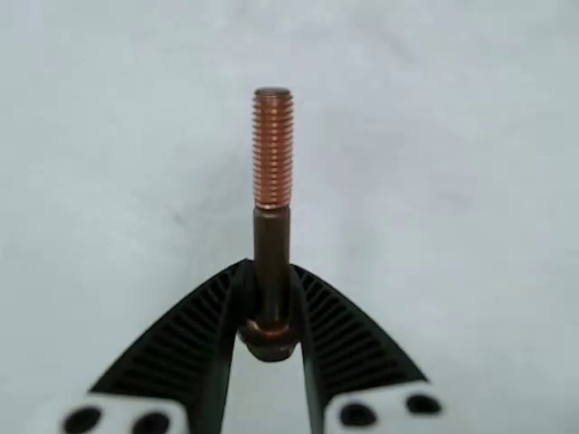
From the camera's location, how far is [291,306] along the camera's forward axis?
12.3cm

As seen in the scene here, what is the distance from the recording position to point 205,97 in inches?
6.70

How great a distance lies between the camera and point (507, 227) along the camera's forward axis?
143 mm

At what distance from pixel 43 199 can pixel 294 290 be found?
0.583ft

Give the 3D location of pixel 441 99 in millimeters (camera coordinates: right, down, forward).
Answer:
(51, -39, 138)

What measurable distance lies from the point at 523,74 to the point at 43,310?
0.934 feet

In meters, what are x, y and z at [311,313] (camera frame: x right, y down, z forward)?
(0.006, 0.026, 0.109)

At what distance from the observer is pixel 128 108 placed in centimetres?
18.7

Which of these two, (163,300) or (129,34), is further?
(163,300)

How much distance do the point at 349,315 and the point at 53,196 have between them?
0.623 ft

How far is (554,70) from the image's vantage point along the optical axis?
0.124 m

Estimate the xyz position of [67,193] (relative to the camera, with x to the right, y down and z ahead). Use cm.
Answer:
(-11.9, -1.2, 21.9)

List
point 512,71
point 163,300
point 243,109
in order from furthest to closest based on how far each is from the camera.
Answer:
point 163,300 → point 243,109 → point 512,71

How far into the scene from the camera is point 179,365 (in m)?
0.089

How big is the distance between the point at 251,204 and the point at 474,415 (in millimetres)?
128

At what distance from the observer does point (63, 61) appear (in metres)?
0.192

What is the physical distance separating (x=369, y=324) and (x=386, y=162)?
7.0 cm

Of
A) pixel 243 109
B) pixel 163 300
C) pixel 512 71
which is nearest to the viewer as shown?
pixel 512 71

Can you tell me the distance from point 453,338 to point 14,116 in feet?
0.785

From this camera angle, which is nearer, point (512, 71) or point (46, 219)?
point (512, 71)

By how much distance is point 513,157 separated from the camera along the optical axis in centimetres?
13.6

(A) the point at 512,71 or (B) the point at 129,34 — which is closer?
(A) the point at 512,71

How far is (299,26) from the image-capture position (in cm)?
14.8
